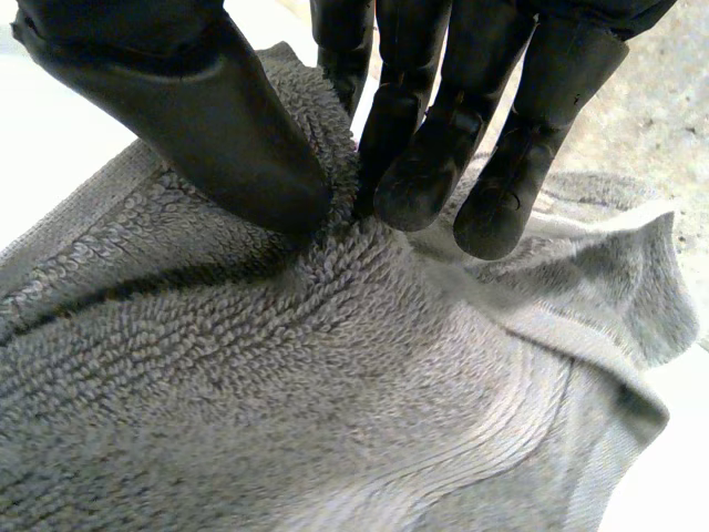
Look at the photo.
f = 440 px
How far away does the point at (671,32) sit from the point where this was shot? 45.7 centimeters
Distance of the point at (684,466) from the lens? 26.9 centimeters
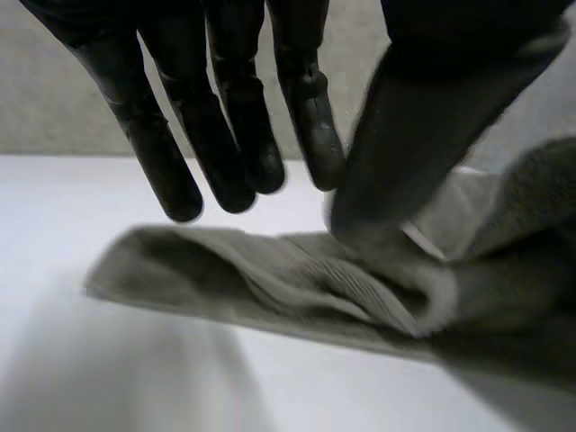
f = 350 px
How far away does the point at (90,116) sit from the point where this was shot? 57.6 centimeters
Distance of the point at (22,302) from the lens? 24.2 centimeters
